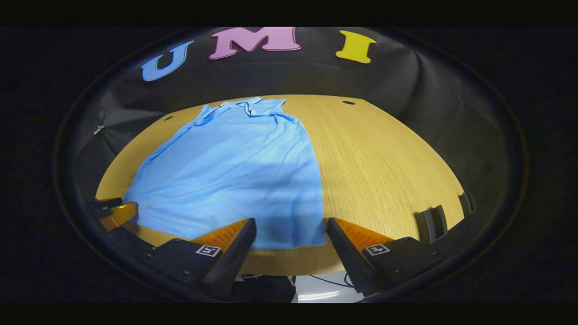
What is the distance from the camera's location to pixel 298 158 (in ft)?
0.738

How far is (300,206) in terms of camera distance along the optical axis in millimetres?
165

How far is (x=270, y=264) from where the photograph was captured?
0.117 meters

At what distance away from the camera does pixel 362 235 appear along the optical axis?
9.5 centimetres

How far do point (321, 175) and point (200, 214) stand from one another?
18.9cm

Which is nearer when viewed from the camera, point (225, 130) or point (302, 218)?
point (302, 218)

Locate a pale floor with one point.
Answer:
(311, 288)

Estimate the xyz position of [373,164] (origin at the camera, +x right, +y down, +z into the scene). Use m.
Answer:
(0.157, -0.020, 0.217)

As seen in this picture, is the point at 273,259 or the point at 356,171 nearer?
the point at 273,259

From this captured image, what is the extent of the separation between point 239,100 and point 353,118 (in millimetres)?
522

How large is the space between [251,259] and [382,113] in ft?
2.413

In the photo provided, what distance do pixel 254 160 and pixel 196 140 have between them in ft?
0.654

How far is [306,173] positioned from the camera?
20.2cm

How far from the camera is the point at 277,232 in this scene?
0.144 m

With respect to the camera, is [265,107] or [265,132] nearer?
[265,132]

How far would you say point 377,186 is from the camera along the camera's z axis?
18.2 centimetres

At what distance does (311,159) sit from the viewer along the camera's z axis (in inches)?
8.77

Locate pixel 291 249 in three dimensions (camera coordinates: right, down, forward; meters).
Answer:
(0.002, 0.097, 0.130)
